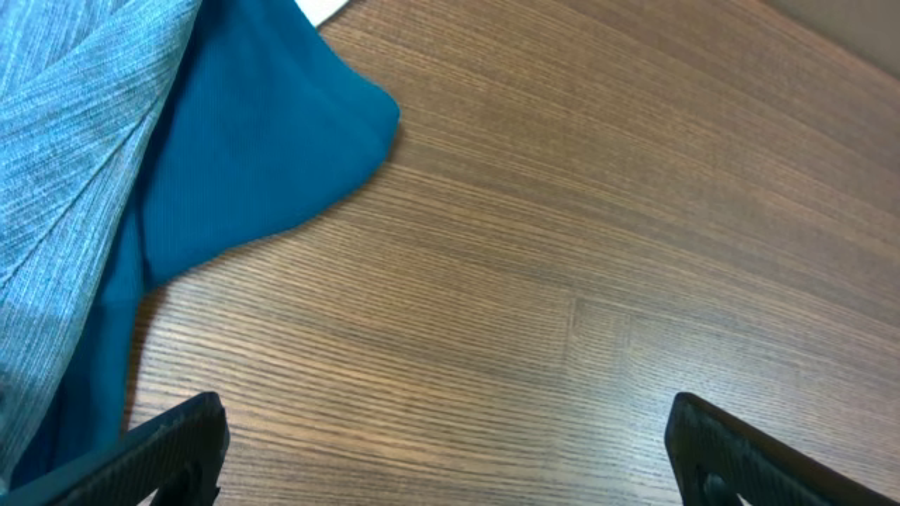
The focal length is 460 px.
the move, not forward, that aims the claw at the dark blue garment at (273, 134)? 7.8 cm to the left / 3.1 cm up
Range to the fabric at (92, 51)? About 16.1 cm
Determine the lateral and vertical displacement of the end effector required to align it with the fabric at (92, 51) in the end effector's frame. 12.7 cm to the left / 6.6 cm up
